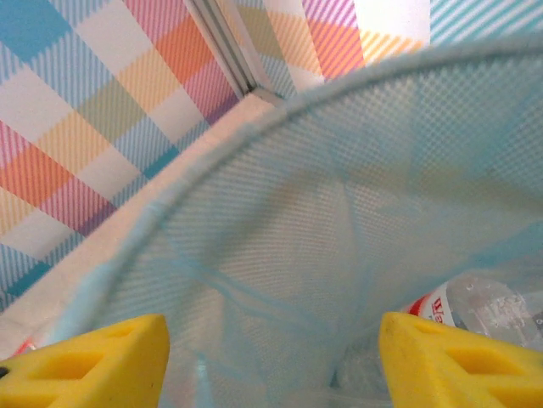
Say how far the tool tip is from the bin at <393, 180>.
[1] 5.5 cm
[2] 11.7 cm
Answer: 2
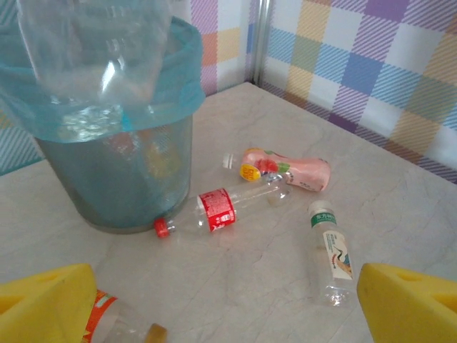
Say how far the tool tip is from the red cap at <162, 232>.
[1] 60.1 cm
[2] 96.8 cm
[3] 37.3 cm
[4] 23.2 cm
Answer: 3
